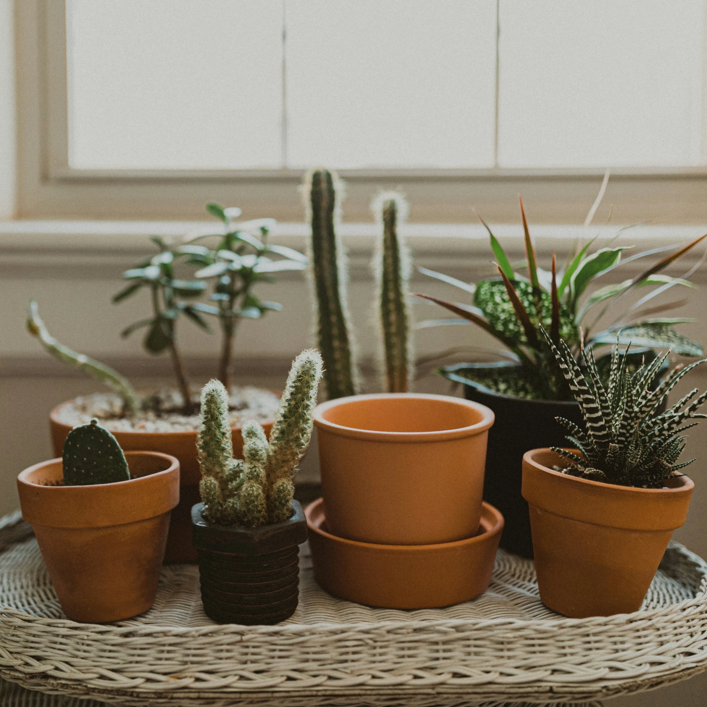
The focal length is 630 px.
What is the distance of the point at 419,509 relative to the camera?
1.98 feet

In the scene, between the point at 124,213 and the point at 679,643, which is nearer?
the point at 679,643

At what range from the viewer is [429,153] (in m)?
1.19

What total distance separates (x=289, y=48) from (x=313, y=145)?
6.8 inches

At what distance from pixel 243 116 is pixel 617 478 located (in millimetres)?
954

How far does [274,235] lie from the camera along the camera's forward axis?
3.31 feet

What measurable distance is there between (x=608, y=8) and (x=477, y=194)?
1.33 ft

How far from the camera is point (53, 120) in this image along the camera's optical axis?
1.15 metres

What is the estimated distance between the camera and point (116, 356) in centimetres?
104

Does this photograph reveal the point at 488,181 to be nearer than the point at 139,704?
No

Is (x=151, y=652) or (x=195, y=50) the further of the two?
(x=195, y=50)

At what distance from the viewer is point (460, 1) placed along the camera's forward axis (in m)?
1.13

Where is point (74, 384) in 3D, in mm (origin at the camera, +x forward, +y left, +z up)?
(1052, 464, -51)

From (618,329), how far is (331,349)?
1.15ft

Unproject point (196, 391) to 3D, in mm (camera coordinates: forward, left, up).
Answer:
(931, 231, -56)

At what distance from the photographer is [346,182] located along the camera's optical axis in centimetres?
115

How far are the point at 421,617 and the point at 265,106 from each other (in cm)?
96

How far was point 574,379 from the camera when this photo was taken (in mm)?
564

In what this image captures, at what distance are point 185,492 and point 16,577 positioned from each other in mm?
196

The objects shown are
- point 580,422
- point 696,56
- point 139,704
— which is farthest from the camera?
point 696,56

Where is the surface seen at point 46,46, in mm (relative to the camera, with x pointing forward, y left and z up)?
(1137, 552, 551)

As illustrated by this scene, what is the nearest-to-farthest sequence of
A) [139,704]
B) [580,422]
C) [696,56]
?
1. [139,704]
2. [580,422]
3. [696,56]

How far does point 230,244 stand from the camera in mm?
835
